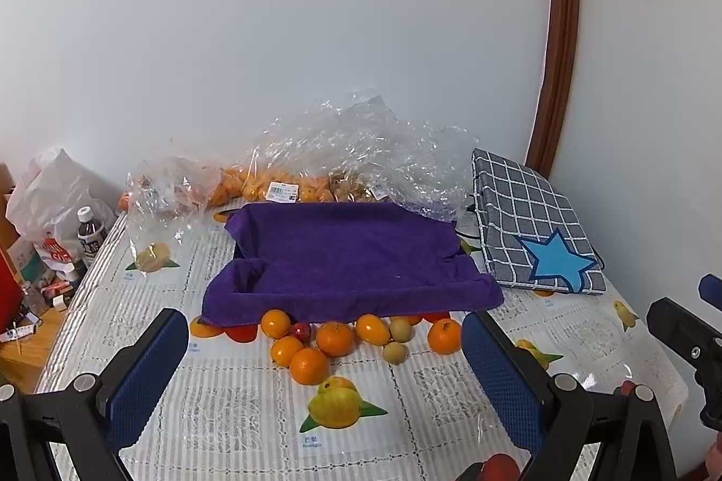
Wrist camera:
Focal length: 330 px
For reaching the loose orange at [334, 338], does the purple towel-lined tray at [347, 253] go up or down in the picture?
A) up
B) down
B

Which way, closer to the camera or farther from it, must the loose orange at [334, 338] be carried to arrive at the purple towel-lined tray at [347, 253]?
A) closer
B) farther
B

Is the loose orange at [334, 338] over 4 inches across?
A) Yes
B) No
B

